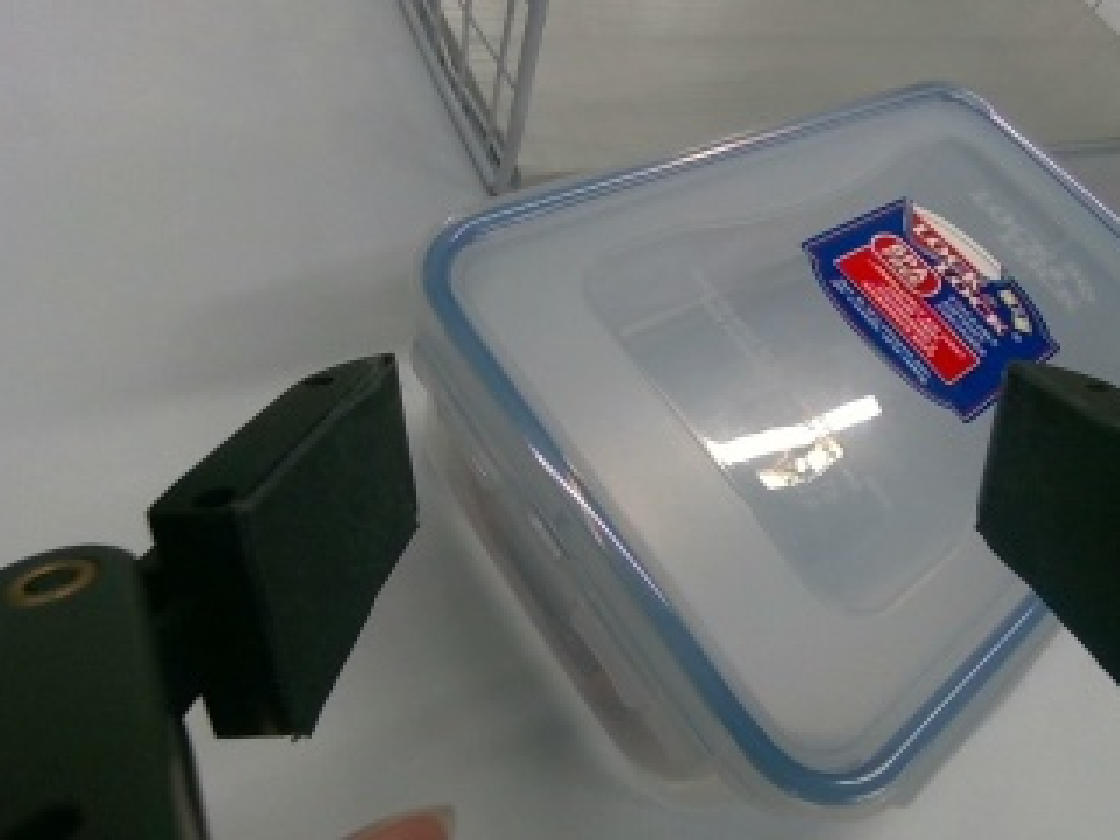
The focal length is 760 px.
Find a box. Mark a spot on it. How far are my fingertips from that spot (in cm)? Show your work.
Where the fingertips would meet: at (681, 387), depth: about 10.8 cm
Box: at (733, 320), depth: about 15.1 cm
Ahead = object depth - fingertip depth = 15.1 - 10.8 = 4.3 cm
Right of the fingertips: about 1.2 cm
Down from the fingertips: about -1.5 cm
Distance = sqrt(ahead^2 + right^2 + down^2) = sqrt(4.3^2 + 1.2^2 + (-1.5)^2) = 4.7 cm
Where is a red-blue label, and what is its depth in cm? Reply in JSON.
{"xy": [918, 288], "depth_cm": 17.1}
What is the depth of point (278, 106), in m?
0.233
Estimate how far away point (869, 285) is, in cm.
16.7
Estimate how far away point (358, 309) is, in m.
0.204
